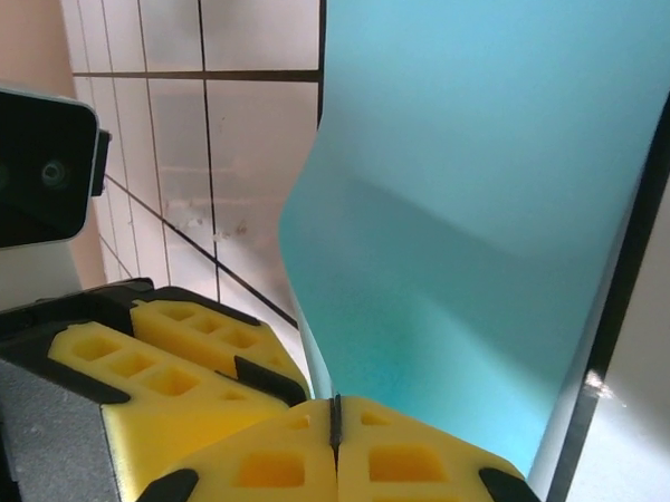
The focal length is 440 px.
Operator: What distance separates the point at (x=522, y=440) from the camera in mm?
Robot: That's 108 millimetres.
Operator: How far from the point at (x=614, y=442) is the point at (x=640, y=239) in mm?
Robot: About 43 millimetres, straight-line.
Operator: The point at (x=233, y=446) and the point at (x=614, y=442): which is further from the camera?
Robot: The point at (x=614, y=442), it's more distant.
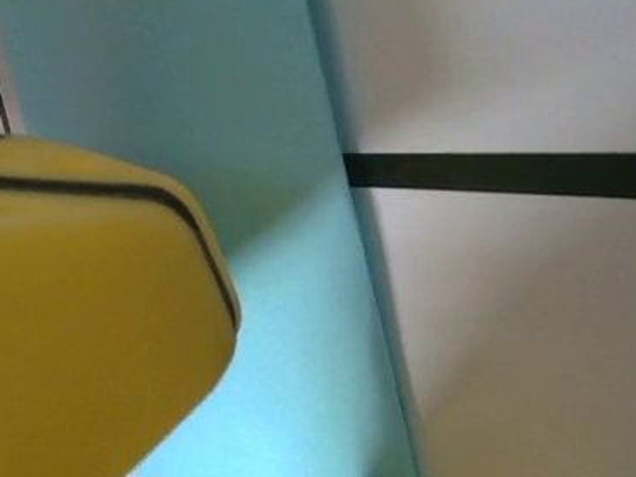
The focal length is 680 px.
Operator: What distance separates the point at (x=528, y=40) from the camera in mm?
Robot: That's 62 millimetres.
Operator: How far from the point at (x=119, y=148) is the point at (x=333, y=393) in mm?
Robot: About 60 millimetres, straight-line.
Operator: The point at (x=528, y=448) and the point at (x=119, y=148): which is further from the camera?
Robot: The point at (x=119, y=148), it's more distant.
